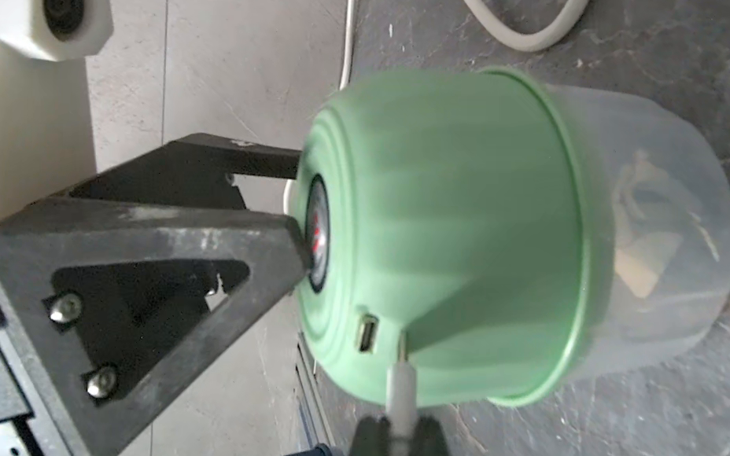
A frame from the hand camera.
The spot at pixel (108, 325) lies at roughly 6.1 inches from the camera.
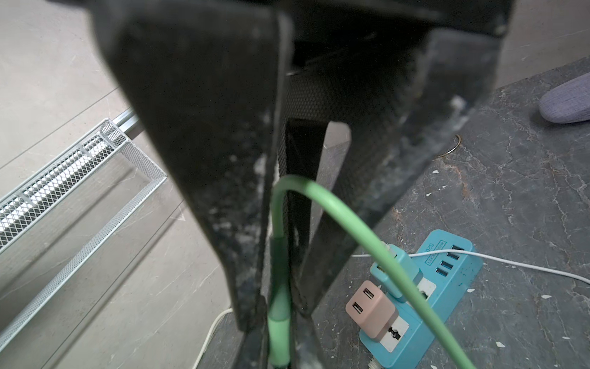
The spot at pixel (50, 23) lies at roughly 17.0 inches from the camera.
